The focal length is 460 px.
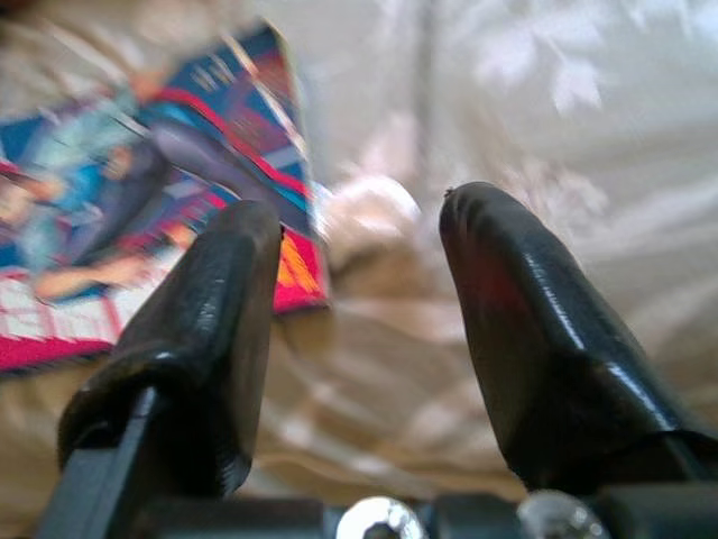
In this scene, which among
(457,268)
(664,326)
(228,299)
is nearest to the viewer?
(228,299)

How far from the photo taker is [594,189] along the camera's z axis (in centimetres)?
20.1

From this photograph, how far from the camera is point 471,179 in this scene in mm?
211

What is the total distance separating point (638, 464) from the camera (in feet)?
0.20

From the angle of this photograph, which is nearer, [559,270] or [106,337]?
[559,270]

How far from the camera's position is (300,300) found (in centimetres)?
19.1

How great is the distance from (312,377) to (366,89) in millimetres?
149

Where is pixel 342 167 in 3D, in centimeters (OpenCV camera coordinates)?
(-0.7, -4.8, 22.2)

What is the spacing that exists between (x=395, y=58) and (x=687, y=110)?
0.464 ft

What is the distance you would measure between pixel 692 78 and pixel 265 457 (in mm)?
267

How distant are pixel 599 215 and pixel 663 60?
8.9 cm

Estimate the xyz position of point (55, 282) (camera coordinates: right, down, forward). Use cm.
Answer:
(-14.6, 0.8, 21.9)

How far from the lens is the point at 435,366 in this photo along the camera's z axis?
19.6 centimetres

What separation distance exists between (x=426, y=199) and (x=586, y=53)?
112mm

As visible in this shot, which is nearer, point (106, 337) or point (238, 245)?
point (238, 245)

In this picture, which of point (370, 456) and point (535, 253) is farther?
point (370, 456)

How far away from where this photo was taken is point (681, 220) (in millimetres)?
190

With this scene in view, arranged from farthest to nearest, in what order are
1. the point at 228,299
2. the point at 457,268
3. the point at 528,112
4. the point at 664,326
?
the point at 528,112 > the point at 664,326 > the point at 457,268 > the point at 228,299

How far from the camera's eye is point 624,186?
19.9 cm

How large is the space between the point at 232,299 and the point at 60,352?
0.19 m

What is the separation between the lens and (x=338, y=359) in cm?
20.0

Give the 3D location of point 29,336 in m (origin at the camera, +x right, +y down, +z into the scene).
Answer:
(-0.154, 0.033, 0.211)

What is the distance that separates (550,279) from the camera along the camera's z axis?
6.3 cm
